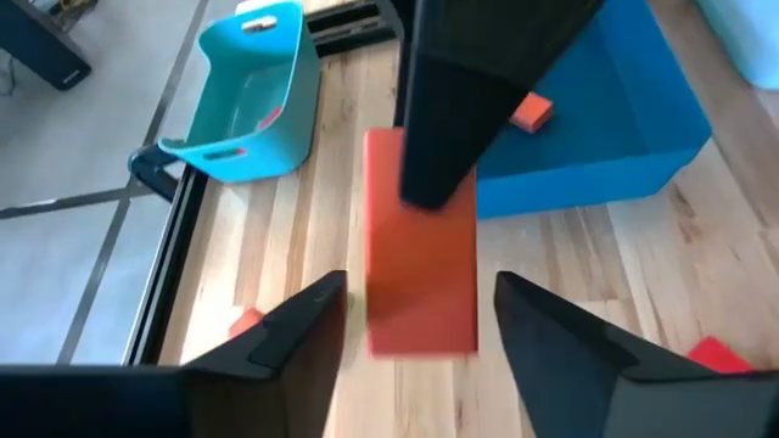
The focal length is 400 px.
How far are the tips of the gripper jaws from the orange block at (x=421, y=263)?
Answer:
approx. 1.5 cm
